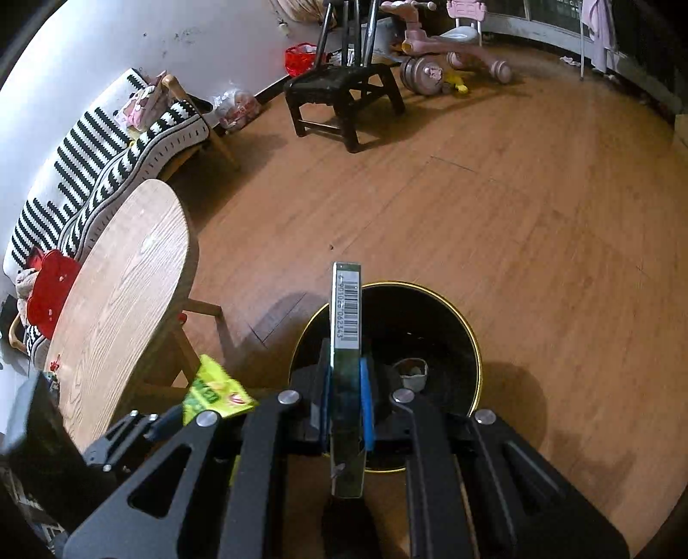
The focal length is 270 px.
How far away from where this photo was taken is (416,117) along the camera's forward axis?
0.95 metres

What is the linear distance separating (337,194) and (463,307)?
1.793 feet

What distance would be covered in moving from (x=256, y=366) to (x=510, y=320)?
0.64 meters

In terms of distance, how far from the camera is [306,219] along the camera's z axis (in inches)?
33.14

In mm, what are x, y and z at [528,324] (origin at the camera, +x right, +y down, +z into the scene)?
(412, 95, 486)

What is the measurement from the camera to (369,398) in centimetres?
8.4

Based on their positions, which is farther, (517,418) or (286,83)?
(286,83)

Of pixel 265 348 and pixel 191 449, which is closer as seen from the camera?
pixel 191 449

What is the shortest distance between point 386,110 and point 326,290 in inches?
36.66

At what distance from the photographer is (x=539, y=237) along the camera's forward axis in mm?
561

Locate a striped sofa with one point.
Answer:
(103, 164)

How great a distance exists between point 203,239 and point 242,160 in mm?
526

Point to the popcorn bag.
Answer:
[215, 394]

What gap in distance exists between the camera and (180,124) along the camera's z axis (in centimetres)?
80.6

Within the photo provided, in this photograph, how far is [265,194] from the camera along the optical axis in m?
0.99

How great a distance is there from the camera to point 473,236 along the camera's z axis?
628 mm

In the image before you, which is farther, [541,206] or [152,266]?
[541,206]

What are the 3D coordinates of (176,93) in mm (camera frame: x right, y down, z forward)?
(-759, -843, 766)

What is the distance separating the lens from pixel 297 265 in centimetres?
76.5
